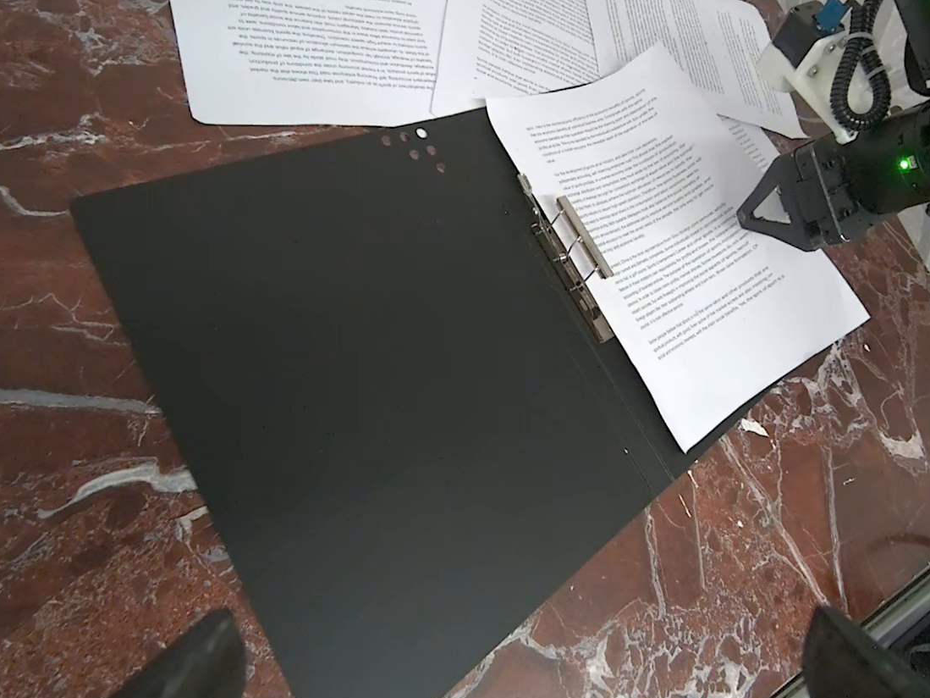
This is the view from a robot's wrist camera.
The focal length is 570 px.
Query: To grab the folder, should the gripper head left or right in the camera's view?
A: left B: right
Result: A
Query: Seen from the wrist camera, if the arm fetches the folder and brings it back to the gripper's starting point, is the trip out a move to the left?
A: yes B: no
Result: A
